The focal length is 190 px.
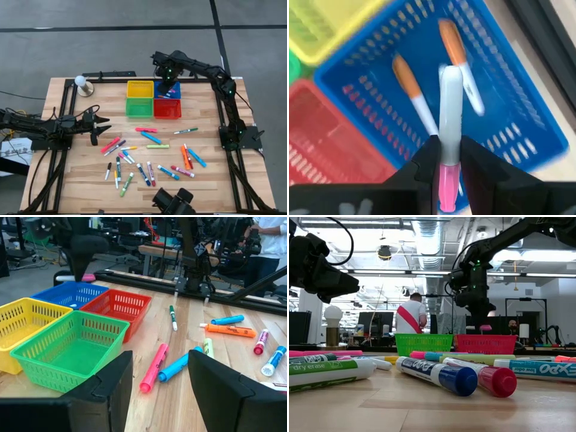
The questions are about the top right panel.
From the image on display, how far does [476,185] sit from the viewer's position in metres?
0.08

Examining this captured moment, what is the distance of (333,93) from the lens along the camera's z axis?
0.13 metres

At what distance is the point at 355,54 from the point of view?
0.435 feet

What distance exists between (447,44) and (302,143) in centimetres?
18.2

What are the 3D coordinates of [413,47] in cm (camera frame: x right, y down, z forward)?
(-1.7, -5.3, 17.1)

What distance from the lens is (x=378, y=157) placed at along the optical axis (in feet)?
0.47

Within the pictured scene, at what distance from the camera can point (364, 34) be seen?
4.63 inches

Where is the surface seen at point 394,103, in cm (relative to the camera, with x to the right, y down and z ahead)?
(-3.6, -0.4, 18.5)

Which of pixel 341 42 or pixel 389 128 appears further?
pixel 389 128

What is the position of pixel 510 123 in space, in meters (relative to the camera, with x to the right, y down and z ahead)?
(0.075, 0.016, 0.188)

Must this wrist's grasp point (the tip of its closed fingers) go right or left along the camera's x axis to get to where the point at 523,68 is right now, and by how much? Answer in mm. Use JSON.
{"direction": "right", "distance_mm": 46}

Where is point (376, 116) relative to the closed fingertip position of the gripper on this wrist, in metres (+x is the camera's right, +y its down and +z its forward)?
(-0.054, -0.012, 0.046)

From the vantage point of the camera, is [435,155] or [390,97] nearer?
[435,155]

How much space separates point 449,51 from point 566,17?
100mm

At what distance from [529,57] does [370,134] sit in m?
0.15

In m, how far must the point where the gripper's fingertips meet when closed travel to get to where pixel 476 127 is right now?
0.09

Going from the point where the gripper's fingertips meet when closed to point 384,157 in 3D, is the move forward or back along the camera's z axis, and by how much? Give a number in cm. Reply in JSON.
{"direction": "forward", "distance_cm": 3.4}

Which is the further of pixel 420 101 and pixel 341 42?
pixel 420 101

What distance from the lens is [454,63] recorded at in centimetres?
16.5

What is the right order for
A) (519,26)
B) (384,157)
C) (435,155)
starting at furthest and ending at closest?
(519,26) > (384,157) > (435,155)

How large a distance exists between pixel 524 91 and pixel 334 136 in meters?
0.18

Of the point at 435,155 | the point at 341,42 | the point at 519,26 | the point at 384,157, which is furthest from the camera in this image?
the point at 519,26

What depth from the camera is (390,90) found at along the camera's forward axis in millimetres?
183

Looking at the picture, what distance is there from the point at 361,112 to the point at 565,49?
0.546 feet

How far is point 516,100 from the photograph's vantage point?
0.533ft

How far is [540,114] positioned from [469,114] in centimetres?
6.6

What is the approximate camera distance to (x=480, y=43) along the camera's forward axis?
0.15 metres
